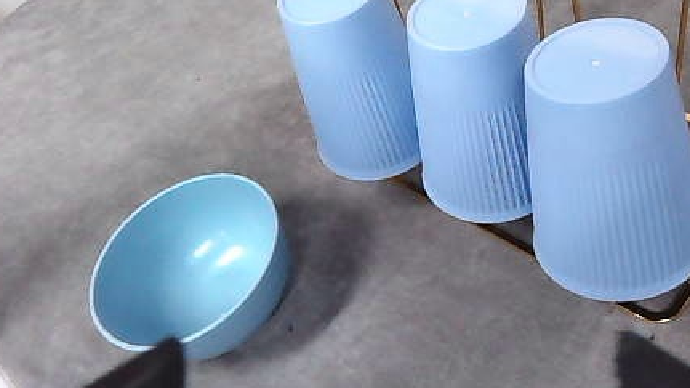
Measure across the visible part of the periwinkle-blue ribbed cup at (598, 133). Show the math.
Real size: about 12.3 cm
Opposite edges: (574, 25), (636, 298)
Apparent size = sqrt((636 - 574)^2 + (298 - 25)^2) = 280 px
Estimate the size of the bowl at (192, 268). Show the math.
Real size: about 11.6 cm
Opposite edges: (119, 346), (268, 196)
Apparent size = sqrt((268 - 119)^2 + (346 - 196)^2) = 211 px
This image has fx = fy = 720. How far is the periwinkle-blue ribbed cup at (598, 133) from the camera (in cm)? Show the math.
Distance = focal length * real size / apparent size = 720 * 12.3 / 280 = 31.6 cm
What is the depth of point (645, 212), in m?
0.298
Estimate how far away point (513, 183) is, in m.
0.368
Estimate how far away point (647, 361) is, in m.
0.109
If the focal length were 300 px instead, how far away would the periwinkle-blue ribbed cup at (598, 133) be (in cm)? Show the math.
Distance = focal length * real size / apparent size = 300 * 12.3 / 280 = 13.2 cm
